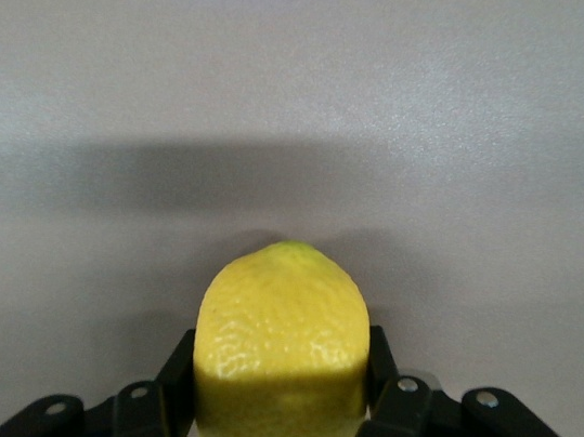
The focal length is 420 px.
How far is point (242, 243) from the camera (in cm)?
17.9
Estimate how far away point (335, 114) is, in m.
0.172
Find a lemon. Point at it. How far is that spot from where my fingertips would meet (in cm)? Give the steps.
Where the fingertips would meet: pixel (285, 344), depth ≈ 16.4 cm
Lemon: pixel (282, 341), depth ≈ 11.8 cm
Ahead = object depth - fingertip depth = 11.8 - 16.4 = -4.6 cm
Right of the fingertips ≈ 0.2 cm
Down from the fingertips ≈ -1.7 cm
Total distance = √(ahead² + right² + down²) = √((-4.6)² + 0.2² + (-1.7)²) = 4.9 cm
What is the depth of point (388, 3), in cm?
16.6
